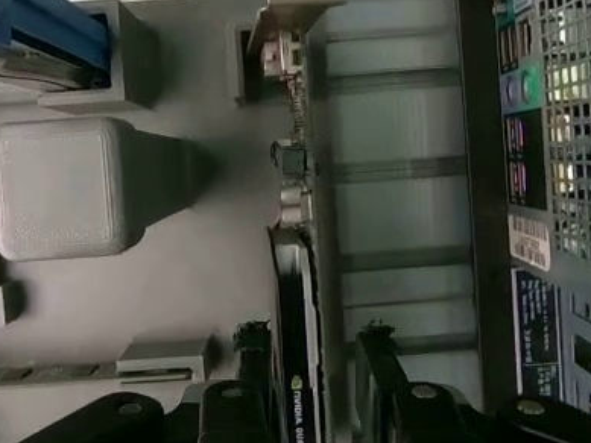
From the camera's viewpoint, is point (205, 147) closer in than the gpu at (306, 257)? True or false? False.
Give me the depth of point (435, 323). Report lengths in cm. Approx. 27.4 centimeters.
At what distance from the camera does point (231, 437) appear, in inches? Approx. 3.6 inches.
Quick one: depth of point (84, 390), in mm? Approx. 266 millimeters.
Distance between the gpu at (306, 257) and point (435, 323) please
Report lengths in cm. Approx. 10.8 centimeters.
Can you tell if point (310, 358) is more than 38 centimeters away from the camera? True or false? False.
